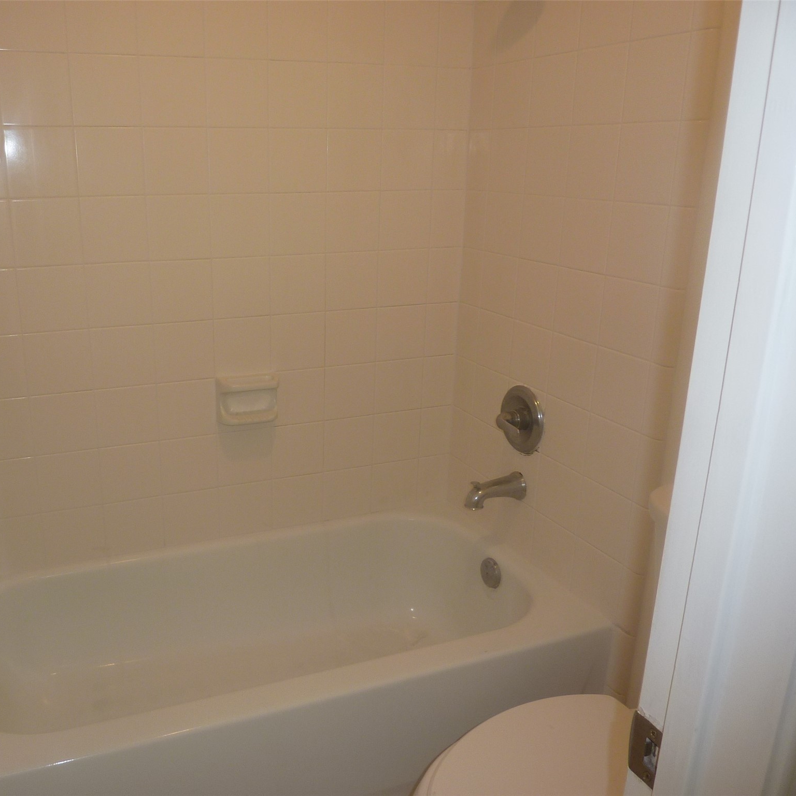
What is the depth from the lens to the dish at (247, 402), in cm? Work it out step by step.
Opposite edges: (216, 397), (276, 397)
Physical size across the line of sight ≈ 15.8 cm
Apparent size = 276 − 216 = 60 px
Focal length ≈ 770 px
Distance from the camera = focal length × physical size / apparent size = 770 × 15.8 / 60 = 202.8 cm
